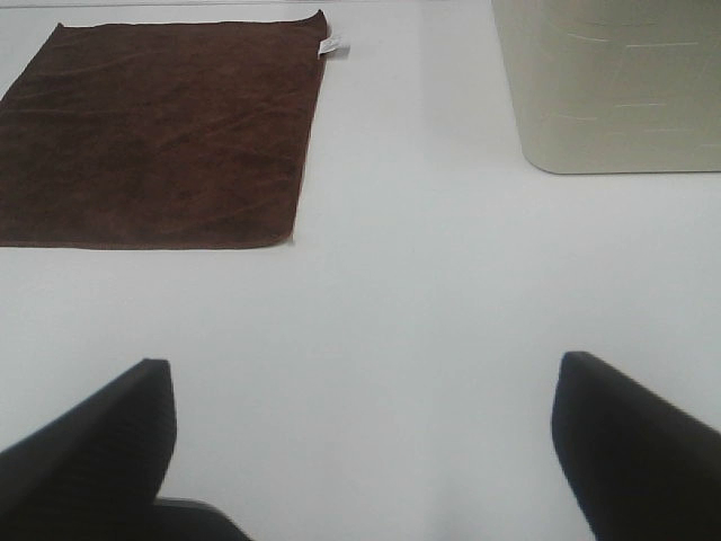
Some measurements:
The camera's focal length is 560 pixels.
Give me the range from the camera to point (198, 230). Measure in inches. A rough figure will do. around 18in
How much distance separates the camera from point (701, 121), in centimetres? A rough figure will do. around 41cm
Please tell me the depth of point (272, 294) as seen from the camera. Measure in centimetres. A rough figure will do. around 41cm
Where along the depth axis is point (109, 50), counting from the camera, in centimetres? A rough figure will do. around 60cm
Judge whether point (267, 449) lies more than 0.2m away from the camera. yes
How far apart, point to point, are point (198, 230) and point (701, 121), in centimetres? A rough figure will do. around 38cm
